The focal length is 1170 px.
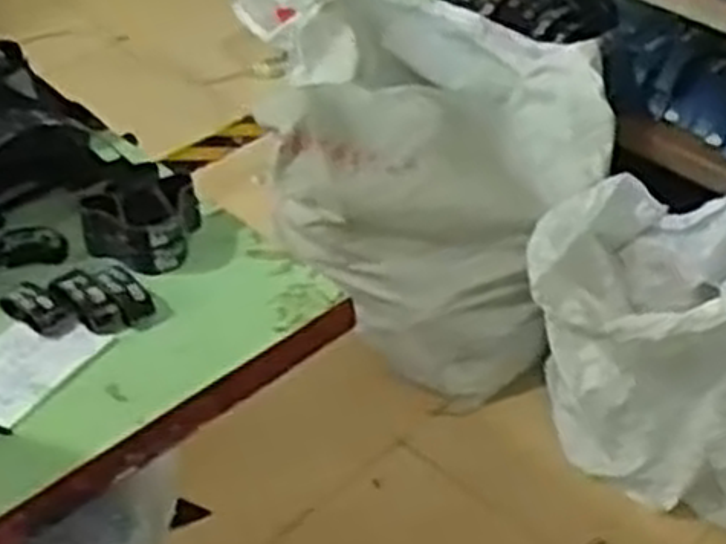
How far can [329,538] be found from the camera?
1873mm

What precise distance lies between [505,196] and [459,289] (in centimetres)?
19.6

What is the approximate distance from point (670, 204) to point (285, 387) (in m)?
0.733

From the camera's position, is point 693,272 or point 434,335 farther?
point 434,335

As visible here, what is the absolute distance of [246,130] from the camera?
2.605 meters

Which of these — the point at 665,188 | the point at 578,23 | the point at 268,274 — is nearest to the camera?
the point at 268,274

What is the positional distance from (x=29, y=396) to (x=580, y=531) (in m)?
1.043

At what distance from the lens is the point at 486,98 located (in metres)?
2.101

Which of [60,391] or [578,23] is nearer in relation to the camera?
[60,391]

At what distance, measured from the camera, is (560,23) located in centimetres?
221.6

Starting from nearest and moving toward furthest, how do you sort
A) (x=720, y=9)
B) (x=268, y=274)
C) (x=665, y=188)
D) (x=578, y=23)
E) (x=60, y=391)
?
(x=60, y=391)
(x=268, y=274)
(x=720, y=9)
(x=665, y=188)
(x=578, y=23)

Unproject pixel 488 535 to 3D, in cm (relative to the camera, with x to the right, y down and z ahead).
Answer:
(19.9, 41.9, 185.8)

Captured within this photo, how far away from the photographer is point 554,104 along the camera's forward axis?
1.990 m

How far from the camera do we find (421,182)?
76.48 inches

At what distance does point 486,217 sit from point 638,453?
18.12 inches

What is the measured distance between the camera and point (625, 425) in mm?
1906

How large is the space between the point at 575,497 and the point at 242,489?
1.791 ft

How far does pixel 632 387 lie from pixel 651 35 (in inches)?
24.99

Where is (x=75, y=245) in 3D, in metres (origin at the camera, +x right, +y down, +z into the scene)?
(-0.306, -0.029, 1.278)

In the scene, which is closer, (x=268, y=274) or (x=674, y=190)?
(x=268, y=274)

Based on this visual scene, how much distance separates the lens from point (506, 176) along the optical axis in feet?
6.349

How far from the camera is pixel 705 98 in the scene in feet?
6.591

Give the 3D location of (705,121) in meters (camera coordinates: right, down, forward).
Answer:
(0.599, -0.264, 2.014)
